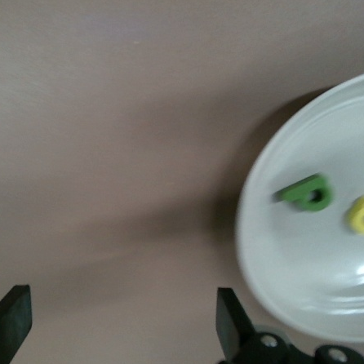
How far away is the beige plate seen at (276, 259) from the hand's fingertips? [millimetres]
133 millimetres

